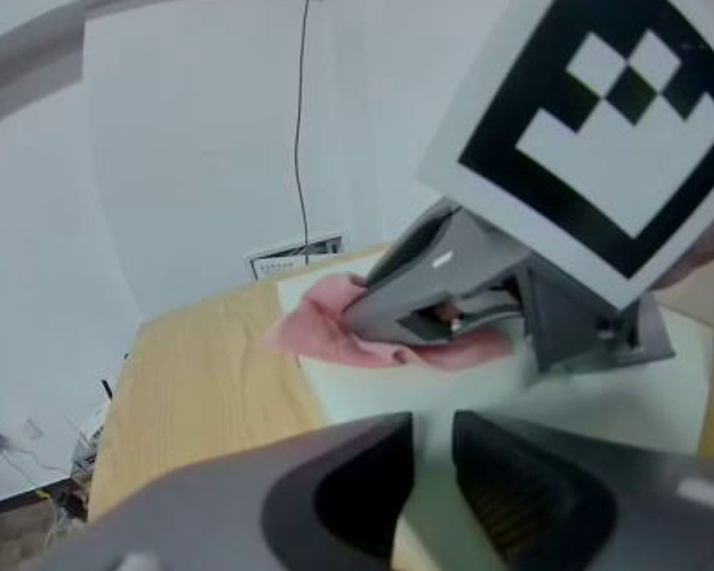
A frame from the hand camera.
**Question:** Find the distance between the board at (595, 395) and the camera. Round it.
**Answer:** 0.10 meters

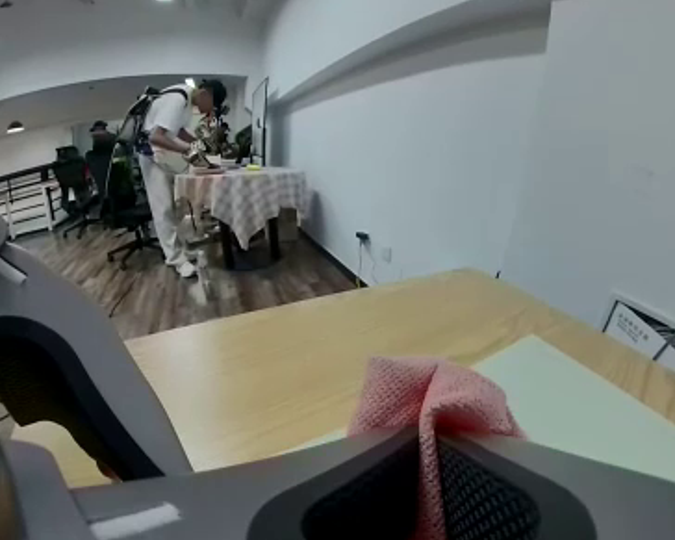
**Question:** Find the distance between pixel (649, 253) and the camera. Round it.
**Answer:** 0.34 meters

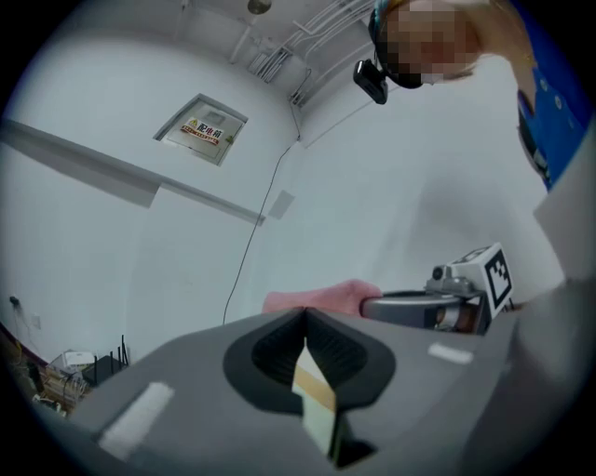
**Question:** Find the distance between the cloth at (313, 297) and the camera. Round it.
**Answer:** 0.13 meters

